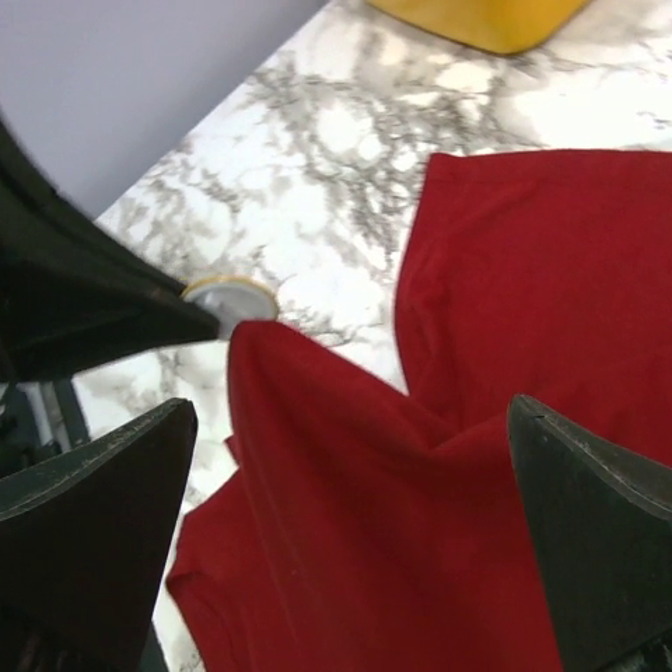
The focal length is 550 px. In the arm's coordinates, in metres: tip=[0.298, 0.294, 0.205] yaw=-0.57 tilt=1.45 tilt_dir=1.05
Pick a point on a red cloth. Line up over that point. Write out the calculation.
Red cloth: pixel (623, 287)
Spot straight below the gripper: (489, 540)
Error right in the image ≈ 0.097 m
Error up in the image ≈ 0.136 m
Image right, in the arm's axes = (cos(yaw), sin(yaw)) = (cos(-0.57), sin(-0.57)) = (0.842, -0.540)
Image up, in the arm's axes = (-sin(yaw), cos(yaw)) = (0.540, 0.842)
Move = error right × image right + error up × image up = 0.097 × (0.842, -0.540) + 0.136 × (0.540, 0.842) = (0.155, 0.062) m
Target = tip + move = (0.298, 0.294) + (0.155, 0.062) = (0.453, 0.356) m
Length of the move = √(0.155² + 0.062²) = 0.167 m
Lined up to begin with (within 0.02 m)? 0.167 ≥ 0.02, so no
